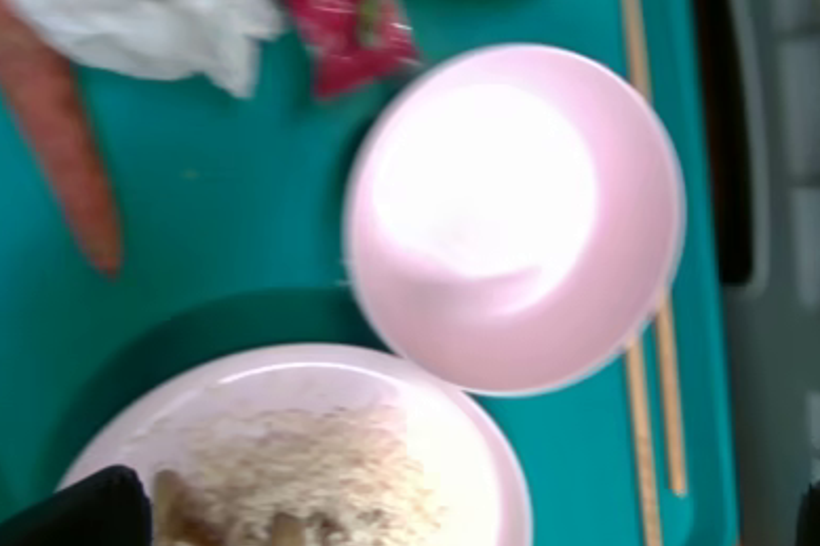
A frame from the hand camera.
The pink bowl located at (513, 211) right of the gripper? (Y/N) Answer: Y
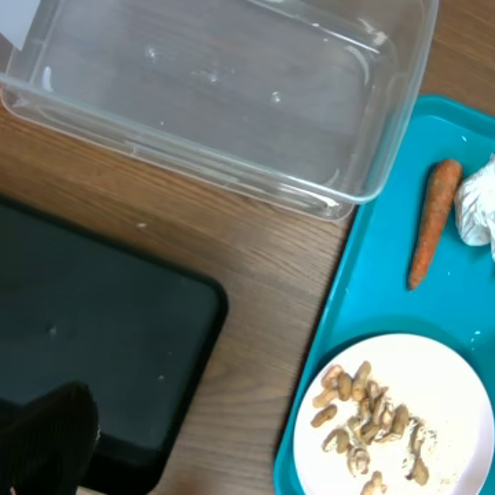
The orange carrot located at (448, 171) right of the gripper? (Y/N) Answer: Y
